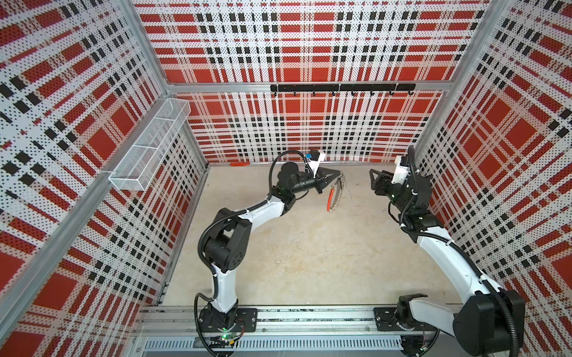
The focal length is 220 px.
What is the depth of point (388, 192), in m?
0.697
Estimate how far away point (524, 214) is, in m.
0.647
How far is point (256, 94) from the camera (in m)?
0.974
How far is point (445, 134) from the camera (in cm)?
99.7
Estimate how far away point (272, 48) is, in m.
0.825
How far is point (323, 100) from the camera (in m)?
0.997
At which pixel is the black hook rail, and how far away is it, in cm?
(352, 87), 90.4 cm
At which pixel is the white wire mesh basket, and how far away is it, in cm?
(136, 169), 70.3 cm
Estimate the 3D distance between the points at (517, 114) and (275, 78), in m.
0.838
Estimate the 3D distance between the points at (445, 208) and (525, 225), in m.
0.353
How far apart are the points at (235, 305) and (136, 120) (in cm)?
72.1
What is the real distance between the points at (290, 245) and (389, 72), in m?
0.828
